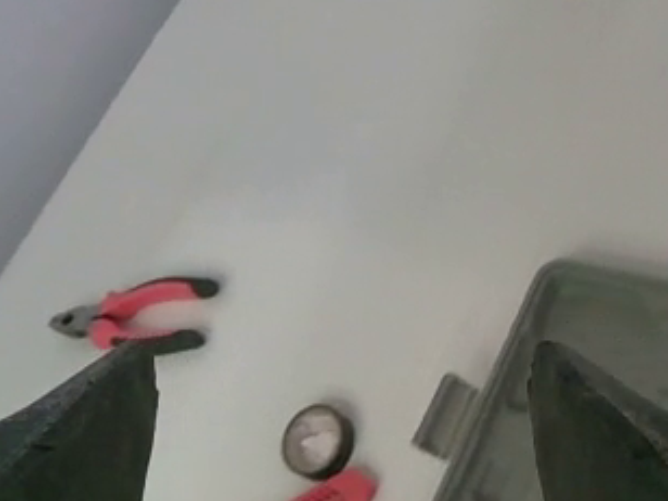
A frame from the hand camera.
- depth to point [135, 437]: 13 centimetres
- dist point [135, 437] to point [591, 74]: 46 centimetres
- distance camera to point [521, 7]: 59 centimetres
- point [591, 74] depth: 52 centimetres
